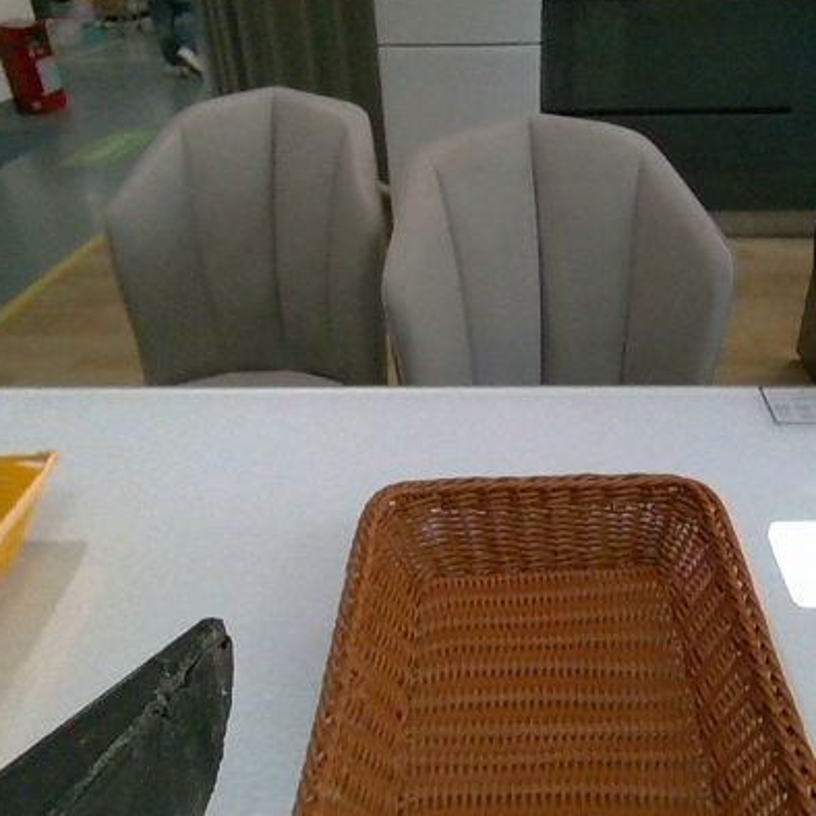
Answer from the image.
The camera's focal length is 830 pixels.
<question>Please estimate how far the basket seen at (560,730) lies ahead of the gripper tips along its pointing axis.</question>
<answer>approx. 25.8 cm</answer>
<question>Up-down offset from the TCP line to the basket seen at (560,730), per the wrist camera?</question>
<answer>30.3 cm down</answer>
